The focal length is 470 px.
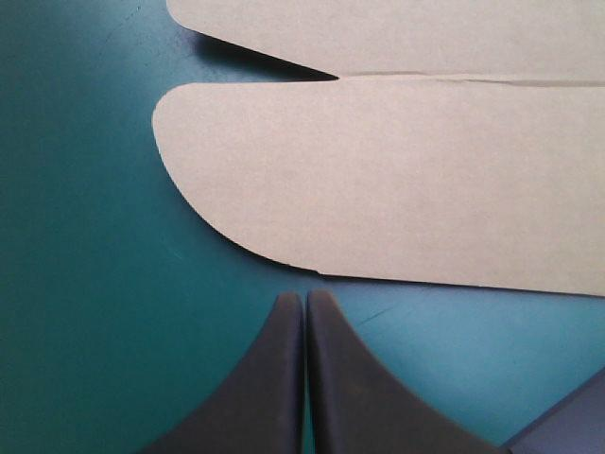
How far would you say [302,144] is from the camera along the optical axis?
233mm

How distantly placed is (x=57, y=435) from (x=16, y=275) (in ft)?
0.261

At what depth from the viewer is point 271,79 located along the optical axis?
0.249 meters

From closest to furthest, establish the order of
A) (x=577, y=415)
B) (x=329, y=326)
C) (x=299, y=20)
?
(x=329, y=326), (x=577, y=415), (x=299, y=20)

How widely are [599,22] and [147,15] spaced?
9.39 inches

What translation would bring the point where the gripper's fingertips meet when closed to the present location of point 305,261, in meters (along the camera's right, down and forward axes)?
(0.002, -0.005, 0.095)

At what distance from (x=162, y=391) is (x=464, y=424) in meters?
0.129

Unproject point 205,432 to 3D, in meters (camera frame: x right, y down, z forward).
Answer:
(-0.012, 0.031, 0.063)

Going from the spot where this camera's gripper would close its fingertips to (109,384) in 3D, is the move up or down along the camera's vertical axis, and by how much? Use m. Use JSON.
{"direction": "down", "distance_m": 0.050}

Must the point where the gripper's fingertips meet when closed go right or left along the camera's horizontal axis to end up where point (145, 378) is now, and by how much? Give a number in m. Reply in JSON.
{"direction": "left", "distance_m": 0.071}

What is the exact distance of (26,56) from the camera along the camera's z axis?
0.278 m

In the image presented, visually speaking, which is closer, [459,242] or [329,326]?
[329,326]

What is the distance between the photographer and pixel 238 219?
0.226 m

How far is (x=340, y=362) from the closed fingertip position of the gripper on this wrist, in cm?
3.8

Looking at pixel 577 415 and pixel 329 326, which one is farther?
pixel 577 415

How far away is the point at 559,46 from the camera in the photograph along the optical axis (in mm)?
228

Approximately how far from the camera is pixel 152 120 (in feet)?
0.820

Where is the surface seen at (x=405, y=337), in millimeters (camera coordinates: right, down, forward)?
(45, 57, 201)

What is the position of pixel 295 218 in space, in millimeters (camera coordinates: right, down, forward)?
(-2, 7, 223)

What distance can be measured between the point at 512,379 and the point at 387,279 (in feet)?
0.205

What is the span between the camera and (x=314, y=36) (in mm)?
251

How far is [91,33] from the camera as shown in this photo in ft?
0.904

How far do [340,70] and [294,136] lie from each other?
0.043 metres

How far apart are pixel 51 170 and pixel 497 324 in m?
0.232

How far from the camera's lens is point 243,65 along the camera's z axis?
25.4 centimetres

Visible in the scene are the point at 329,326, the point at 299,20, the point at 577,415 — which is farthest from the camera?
the point at 299,20
